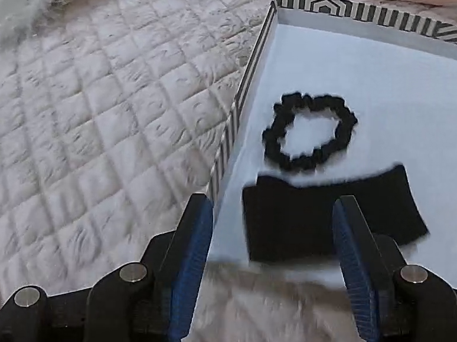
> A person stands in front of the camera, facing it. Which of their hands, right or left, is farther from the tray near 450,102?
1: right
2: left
1
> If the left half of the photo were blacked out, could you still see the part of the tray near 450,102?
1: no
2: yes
2
